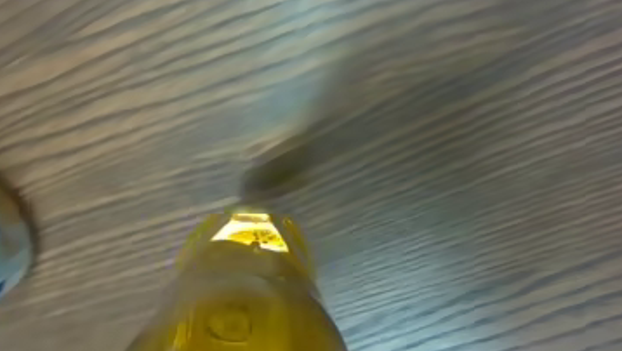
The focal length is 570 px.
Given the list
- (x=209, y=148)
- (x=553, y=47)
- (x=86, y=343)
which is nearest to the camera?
(x=553, y=47)

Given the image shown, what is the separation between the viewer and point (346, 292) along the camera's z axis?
0.831 feet

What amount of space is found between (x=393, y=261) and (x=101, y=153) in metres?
0.14

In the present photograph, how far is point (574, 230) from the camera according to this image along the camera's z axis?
0.24 metres

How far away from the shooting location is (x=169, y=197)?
0.25m

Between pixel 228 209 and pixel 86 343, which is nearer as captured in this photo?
pixel 228 209

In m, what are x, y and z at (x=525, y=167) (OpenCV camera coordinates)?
(0.083, -0.003, 0.232)

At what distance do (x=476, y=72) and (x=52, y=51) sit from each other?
17.6 cm

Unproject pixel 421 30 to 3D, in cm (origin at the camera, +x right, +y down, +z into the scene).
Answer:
(4.1, -5.5, 22.2)

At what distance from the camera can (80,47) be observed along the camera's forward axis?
0.23 metres

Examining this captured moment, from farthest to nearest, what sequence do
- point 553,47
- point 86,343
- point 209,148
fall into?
point 86,343, point 209,148, point 553,47

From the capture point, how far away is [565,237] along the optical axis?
238 millimetres

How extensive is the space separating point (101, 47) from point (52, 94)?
0.106 feet

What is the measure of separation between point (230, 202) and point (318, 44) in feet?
0.25

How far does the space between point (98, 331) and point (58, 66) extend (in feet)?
0.43

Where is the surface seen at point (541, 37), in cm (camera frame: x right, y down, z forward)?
(8.4, -5.1, 21.9)

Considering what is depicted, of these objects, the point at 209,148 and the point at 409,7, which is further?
the point at 209,148

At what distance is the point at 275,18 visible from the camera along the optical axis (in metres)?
0.23

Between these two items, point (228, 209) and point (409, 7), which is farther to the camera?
point (228, 209)

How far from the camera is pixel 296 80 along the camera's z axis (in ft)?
0.76

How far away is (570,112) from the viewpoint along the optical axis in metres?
0.23

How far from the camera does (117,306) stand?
10.50 inches

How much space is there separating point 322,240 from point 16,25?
164 mm
